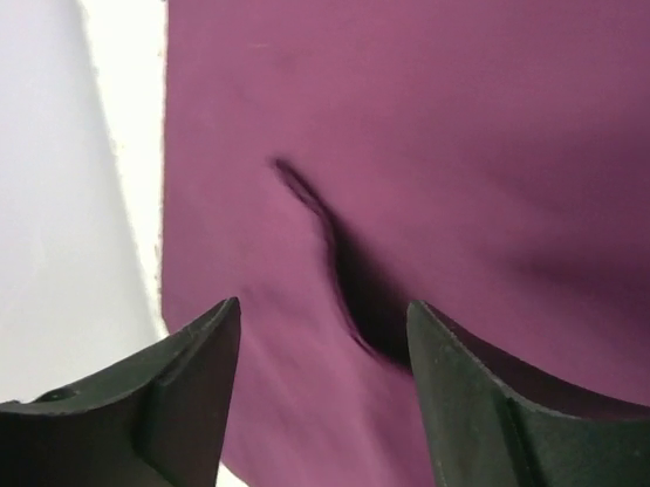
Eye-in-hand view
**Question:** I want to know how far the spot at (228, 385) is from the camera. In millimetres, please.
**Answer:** In camera coordinates, the spot at (228, 385) has a depth of 127 mm.

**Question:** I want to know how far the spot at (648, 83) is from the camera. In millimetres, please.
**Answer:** In camera coordinates, the spot at (648, 83) has a depth of 109 mm.

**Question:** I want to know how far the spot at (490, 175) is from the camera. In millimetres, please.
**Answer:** In camera coordinates, the spot at (490, 175) has a depth of 151 mm.

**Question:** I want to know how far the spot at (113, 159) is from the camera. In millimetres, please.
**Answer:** In camera coordinates, the spot at (113, 159) has a depth of 638 mm.

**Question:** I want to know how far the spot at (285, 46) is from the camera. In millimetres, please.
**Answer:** In camera coordinates, the spot at (285, 46) has a depth of 227 mm.

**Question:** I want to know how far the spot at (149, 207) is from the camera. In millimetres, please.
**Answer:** In camera coordinates, the spot at (149, 207) has a depth of 529 mm.

